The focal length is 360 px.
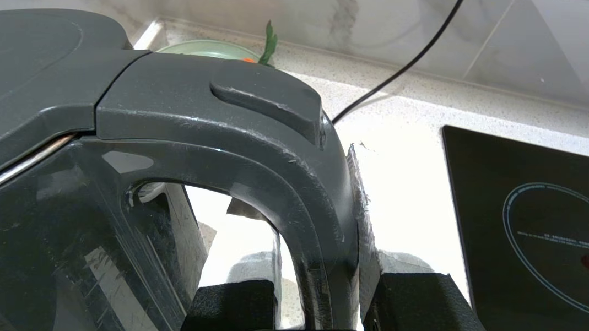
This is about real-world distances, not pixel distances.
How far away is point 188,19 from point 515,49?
0.506 meters

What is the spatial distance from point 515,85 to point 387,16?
246 millimetres

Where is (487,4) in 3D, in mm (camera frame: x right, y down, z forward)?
(265, -222, 510)

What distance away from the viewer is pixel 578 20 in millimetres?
512

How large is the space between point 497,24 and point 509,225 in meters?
0.286

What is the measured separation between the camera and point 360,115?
56.9 centimetres

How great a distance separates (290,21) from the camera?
0.564 meters

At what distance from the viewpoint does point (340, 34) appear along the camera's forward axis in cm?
57.0

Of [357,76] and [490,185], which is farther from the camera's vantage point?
[357,76]

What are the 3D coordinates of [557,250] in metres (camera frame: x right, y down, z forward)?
(0.332, 0.108, 0.459)

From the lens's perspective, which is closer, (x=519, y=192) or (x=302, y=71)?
(x=519, y=192)

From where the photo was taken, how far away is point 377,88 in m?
0.559

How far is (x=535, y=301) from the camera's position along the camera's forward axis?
40.8 centimetres

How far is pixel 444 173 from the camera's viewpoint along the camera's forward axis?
517 mm

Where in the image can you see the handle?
[313,195]

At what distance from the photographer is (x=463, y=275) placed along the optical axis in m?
0.413

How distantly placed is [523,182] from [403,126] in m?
0.188
